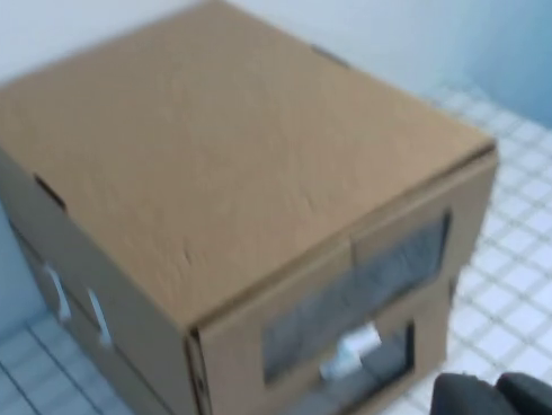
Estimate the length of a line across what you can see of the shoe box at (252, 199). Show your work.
Actual span: about 43.1 cm
Opposite edges: (126, 34), (400, 394)
Span in pixels = sqrt((400 - 126)^2 + (394 - 34)^2) = 452 px
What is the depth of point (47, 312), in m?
0.806
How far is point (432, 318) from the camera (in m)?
0.610
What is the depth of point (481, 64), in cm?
102.7
